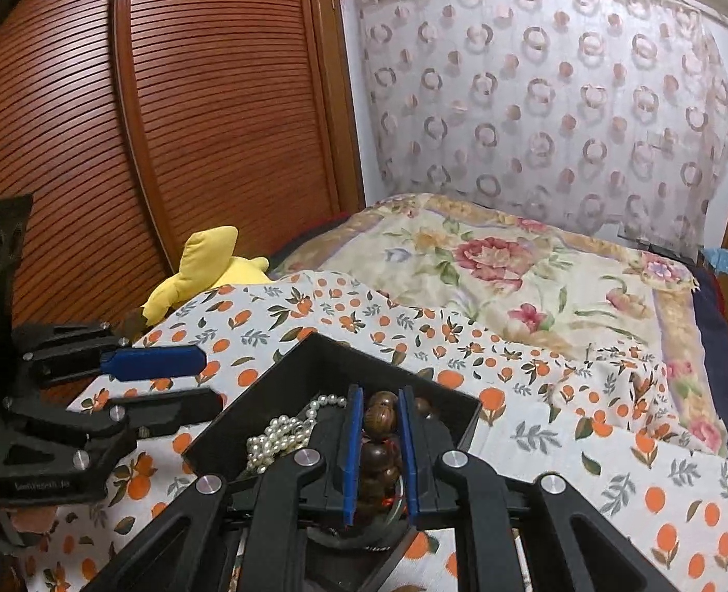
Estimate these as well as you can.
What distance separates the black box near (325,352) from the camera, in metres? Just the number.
0.224
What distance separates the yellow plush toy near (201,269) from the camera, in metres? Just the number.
0.548
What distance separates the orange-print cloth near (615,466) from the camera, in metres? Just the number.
0.148
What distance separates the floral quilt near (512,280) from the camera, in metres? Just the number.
0.834
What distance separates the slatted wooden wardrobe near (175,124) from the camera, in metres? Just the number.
0.652
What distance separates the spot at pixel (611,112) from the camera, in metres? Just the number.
1.104
